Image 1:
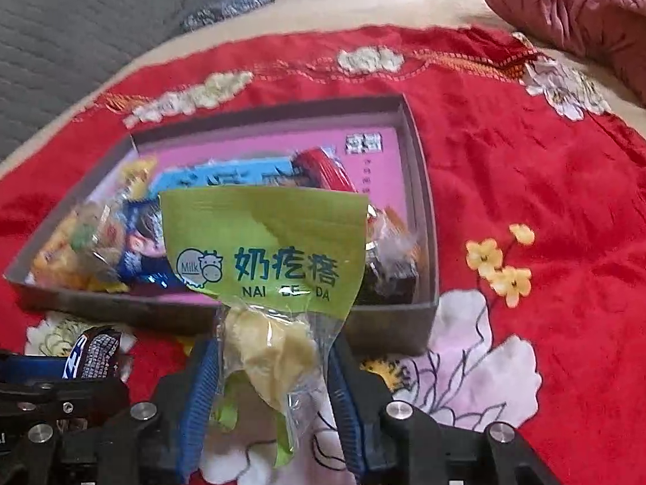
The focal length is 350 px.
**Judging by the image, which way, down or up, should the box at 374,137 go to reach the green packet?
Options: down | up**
down

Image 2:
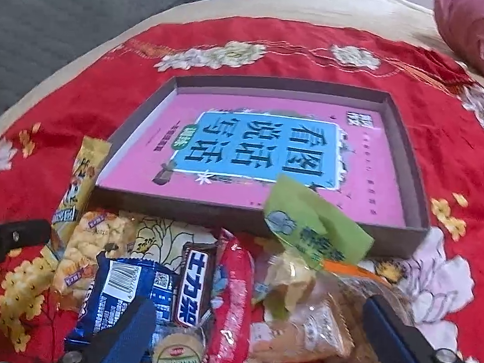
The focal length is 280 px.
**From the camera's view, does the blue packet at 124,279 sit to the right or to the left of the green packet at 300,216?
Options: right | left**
left

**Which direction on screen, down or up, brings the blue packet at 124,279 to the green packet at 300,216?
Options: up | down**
up

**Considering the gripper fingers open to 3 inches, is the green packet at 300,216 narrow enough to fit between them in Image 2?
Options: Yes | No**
Yes

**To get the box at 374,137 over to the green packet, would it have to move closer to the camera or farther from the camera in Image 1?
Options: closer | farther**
closer

